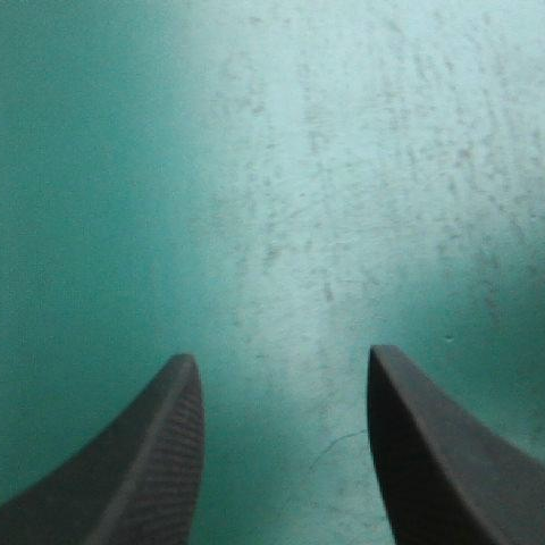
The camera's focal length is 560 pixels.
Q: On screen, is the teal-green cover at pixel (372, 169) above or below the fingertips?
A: above
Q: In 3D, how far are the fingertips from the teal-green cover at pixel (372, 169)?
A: 7.4 in
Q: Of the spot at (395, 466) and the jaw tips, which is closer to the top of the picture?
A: the jaw tips
